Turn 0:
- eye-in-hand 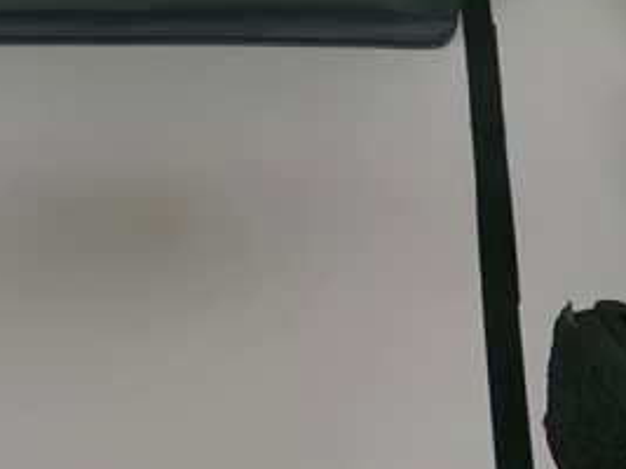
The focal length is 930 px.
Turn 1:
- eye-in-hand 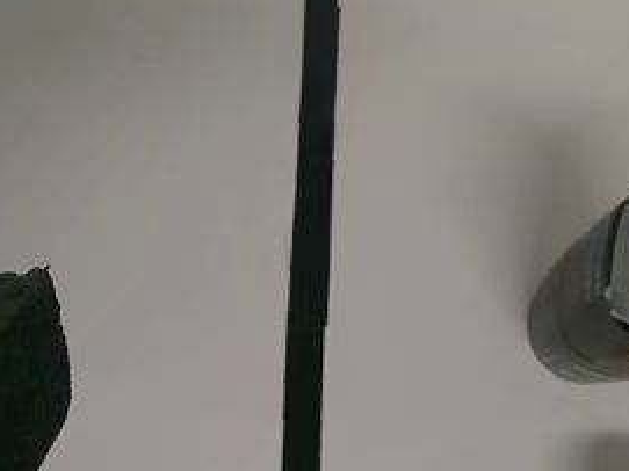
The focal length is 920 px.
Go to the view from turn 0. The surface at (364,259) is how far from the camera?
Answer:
roughly 47.6 cm
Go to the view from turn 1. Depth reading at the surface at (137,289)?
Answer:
roughly 44.9 cm
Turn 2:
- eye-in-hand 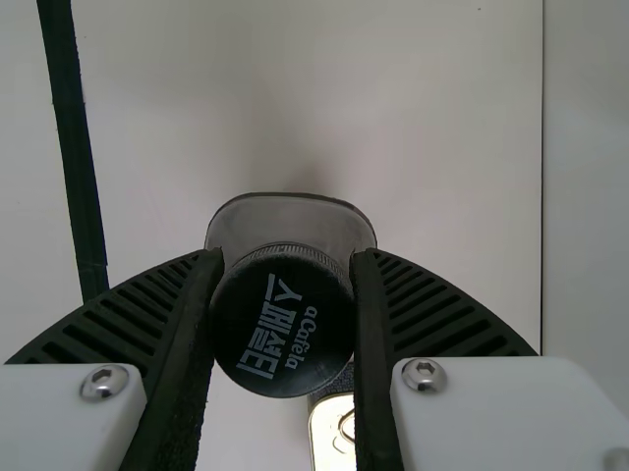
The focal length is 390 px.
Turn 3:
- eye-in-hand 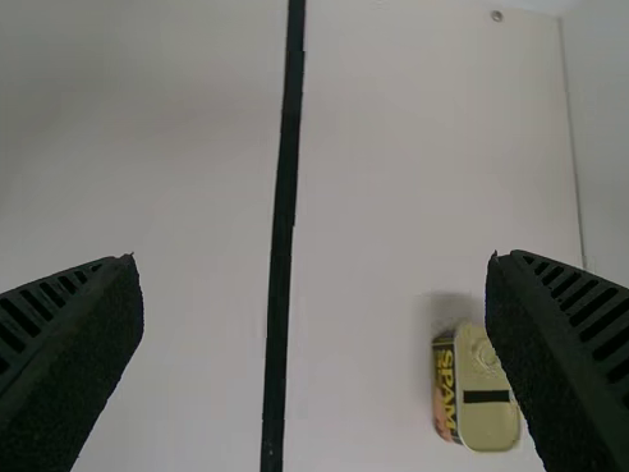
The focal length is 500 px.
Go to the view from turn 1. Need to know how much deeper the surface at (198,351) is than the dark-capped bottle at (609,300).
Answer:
roughly 9.3 cm
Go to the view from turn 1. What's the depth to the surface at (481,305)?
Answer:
roughly 46.3 cm
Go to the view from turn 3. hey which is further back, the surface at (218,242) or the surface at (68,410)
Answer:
the surface at (218,242)
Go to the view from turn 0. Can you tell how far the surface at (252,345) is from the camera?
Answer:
roughly 45.3 cm
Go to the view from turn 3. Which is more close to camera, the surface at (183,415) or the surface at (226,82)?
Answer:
the surface at (183,415)
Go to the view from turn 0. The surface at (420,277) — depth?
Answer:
roughly 47.2 cm
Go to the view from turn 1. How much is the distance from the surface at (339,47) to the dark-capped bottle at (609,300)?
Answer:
roughly 21.9 cm
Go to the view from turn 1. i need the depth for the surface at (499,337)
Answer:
roughly 45.9 cm
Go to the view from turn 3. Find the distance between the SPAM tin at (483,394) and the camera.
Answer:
roughly 39.2 cm
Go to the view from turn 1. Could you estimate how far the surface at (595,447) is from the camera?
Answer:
roughly 44.7 cm
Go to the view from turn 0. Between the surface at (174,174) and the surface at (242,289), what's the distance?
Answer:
roughly 7.7 cm
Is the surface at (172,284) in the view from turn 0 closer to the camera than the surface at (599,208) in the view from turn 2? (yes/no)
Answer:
no
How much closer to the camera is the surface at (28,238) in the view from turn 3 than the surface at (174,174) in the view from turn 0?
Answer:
9.9 cm
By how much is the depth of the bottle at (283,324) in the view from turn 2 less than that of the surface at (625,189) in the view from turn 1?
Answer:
39.4 cm
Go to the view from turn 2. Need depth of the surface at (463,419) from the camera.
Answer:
roughly 5.5 cm
